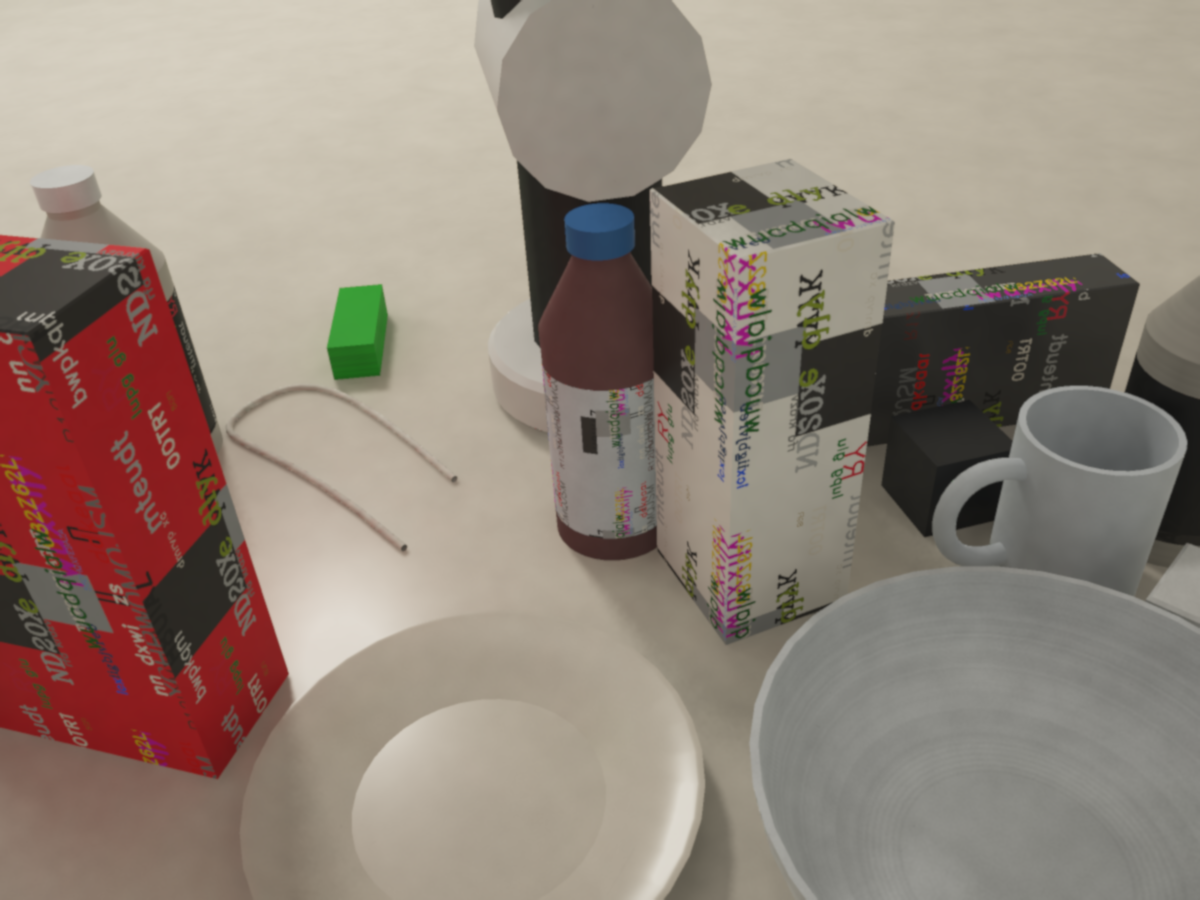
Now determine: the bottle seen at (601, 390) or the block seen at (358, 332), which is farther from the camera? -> block
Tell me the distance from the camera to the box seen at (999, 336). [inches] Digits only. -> 22.4
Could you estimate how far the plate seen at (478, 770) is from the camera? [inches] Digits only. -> 16.8
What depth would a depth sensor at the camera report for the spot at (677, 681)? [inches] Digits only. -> 18.3
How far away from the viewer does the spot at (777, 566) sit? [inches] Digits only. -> 18.3
